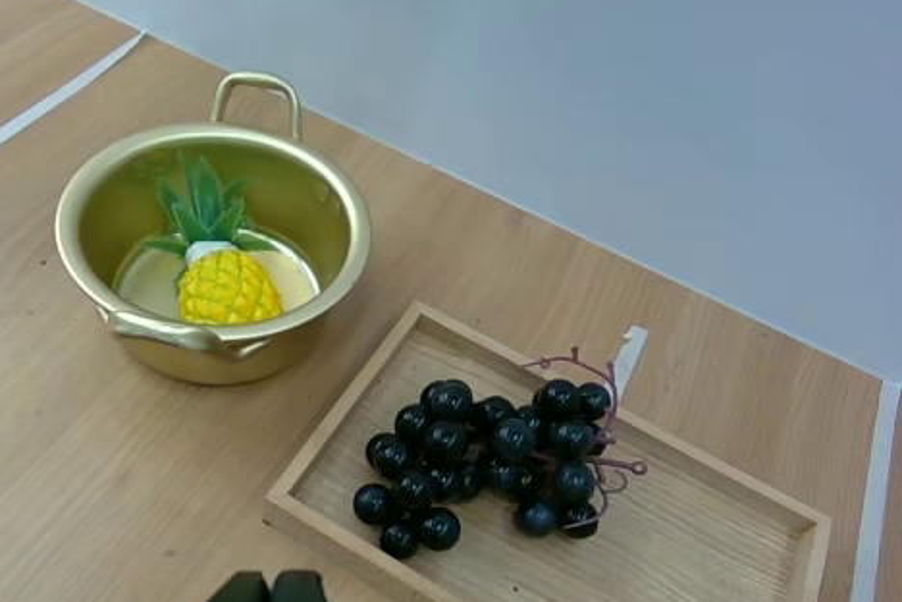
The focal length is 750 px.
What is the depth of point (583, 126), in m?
0.479
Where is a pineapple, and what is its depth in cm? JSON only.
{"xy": [224, 284], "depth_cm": 39.2}
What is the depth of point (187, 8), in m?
0.570
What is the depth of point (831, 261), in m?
0.460
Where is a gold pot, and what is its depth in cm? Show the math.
Position in the image: (305, 203)
Edge pixels: (149, 132), (295, 359)
Apparent span = √((295 − 149)² + (359 − 132)²) = 270 px
Physical span ≈ 15.8 cm
Depth = focal length × physical span / apparent span = 750 × 15.8 / 270 = 43.9 cm
